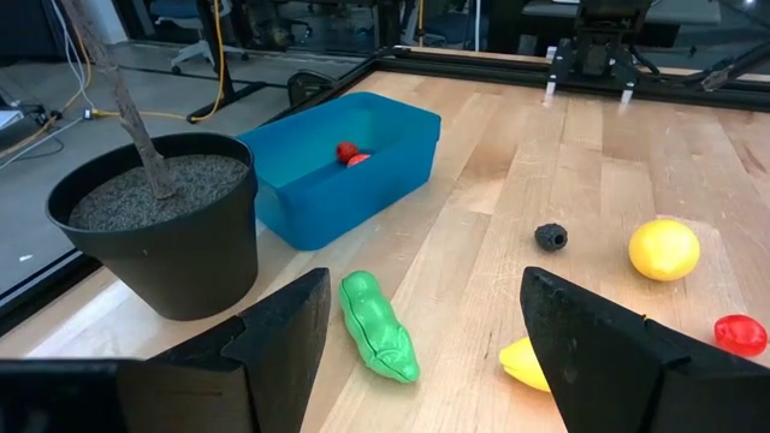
I need to know whether the dark pot @ 165,227 is less than 300 mm from the hand's fingertips.
Options: Yes | No
Yes
